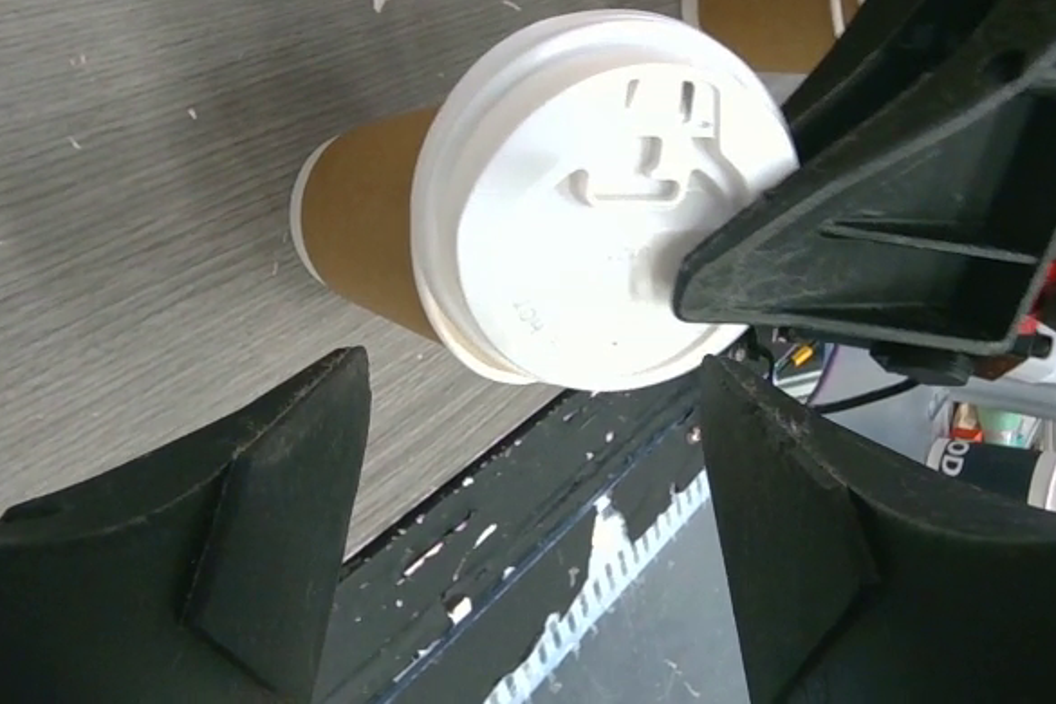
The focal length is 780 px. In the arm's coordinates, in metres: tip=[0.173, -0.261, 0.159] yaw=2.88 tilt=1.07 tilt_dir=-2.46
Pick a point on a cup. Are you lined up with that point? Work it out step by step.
Cup: at (499, 215)
Spot straight below the gripper: (463, 356)
Offset right in the picture ≈ 0.000 m
Offset up in the picture ≈ 0.029 m
Picture right, in the arm's axes = (cos(yaw), sin(yaw)) = (cos(2.88), sin(2.88)) = (-0.966, 0.259)
Picture up, in the arm's axes = (-sin(yaw), cos(yaw)) = (-0.259, -0.966)
Move = offset right * picture right + offset up * picture up = 0.000 * (-0.966, 0.259) + 0.029 * (-0.259, -0.966) = (-0.008, -0.028) m
Target = tip + move = (0.173, -0.261) + (-0.008, -0.028) = (0.165, -0.289) m
Distance to move = sqrt((-0.008)^2 + (-0.028)^2) = 0.029 m
Lined up (within 0.02 m)? 0.029 >= 0.02, so no
